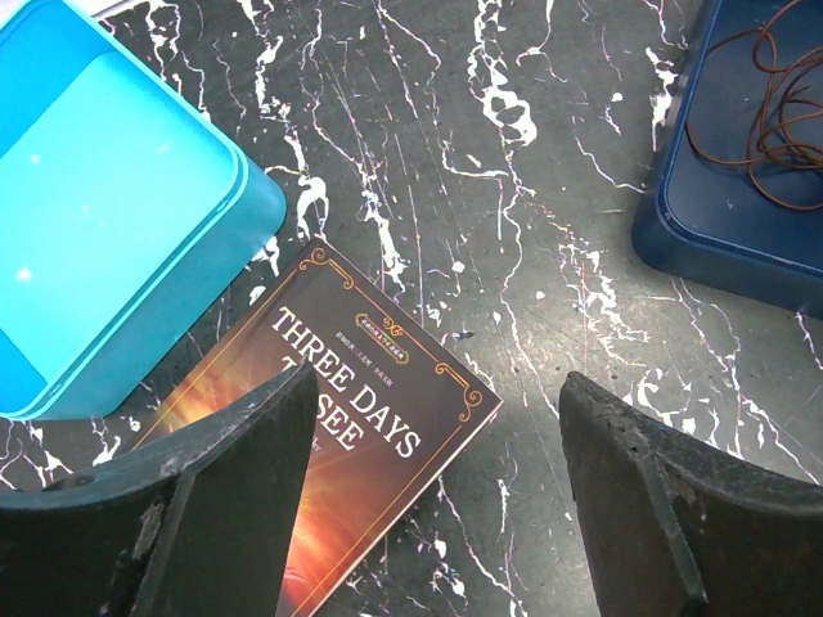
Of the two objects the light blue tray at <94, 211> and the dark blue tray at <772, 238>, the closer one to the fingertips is the dark blue tray.
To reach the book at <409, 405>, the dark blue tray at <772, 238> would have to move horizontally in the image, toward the left.
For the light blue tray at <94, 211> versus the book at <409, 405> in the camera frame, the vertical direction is up.
